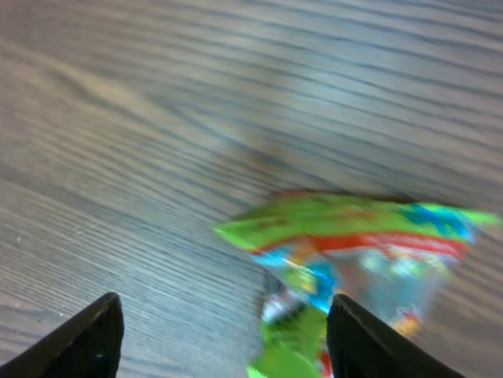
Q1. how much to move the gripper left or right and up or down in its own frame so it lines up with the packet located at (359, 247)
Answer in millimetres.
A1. Right: 70mm / down: 30mm

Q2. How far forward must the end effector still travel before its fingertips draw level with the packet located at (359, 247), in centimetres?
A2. 7.6cm

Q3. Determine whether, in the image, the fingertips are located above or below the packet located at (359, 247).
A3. Below

